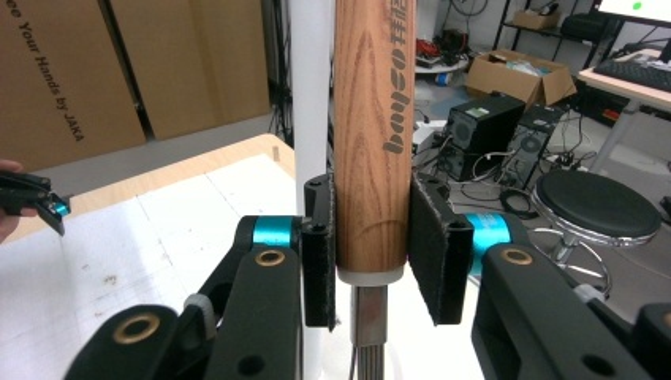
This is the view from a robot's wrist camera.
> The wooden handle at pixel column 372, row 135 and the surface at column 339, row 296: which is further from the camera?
The surface at column 339, row 296 sits farther back.
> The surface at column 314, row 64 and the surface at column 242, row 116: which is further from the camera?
The surface at column 242, row 116 sits farther back.
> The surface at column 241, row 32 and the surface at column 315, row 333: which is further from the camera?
The surface at column 241, row 32 sits farther back.
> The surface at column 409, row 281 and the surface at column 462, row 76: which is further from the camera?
The surface at column 462, row 76 sits farther back.
